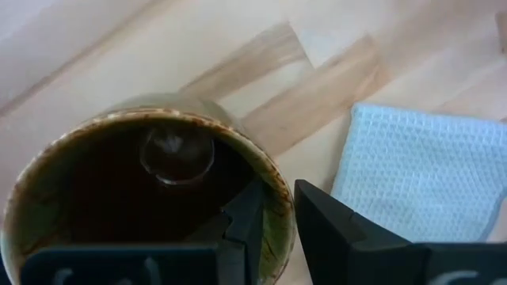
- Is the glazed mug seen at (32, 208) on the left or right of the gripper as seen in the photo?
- Left
